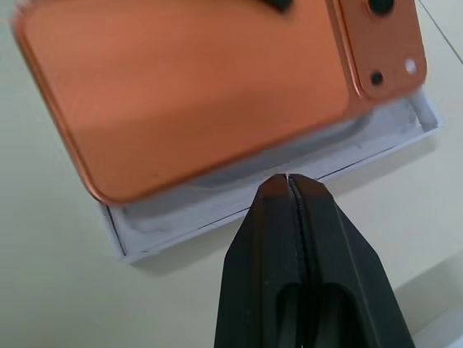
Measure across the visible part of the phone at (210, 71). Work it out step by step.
Real size ≈ 15.5 cm
Opposite edges: (48, 106), (417, 28)
Apparent size = sqrt((417 - 48)^2 + (106 - 28)^2) = 377 px
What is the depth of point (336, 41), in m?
0.139
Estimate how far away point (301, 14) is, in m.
0.133
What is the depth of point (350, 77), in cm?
14.2
